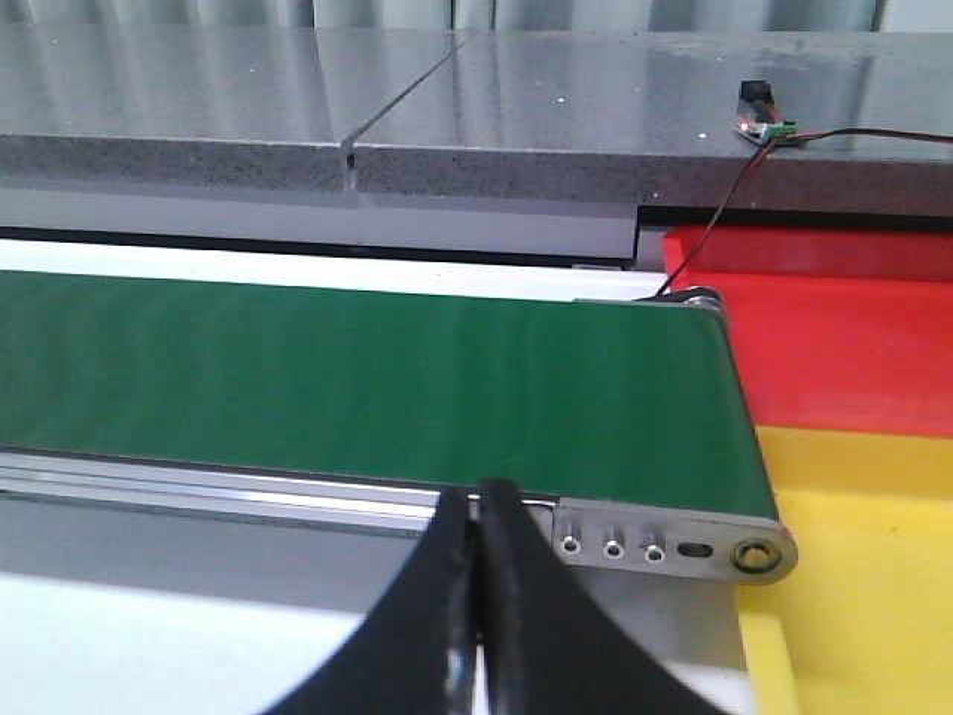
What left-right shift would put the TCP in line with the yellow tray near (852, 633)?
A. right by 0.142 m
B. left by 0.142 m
A.
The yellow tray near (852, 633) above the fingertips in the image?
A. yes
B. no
B.
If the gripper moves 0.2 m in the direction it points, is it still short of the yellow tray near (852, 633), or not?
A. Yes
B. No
B.
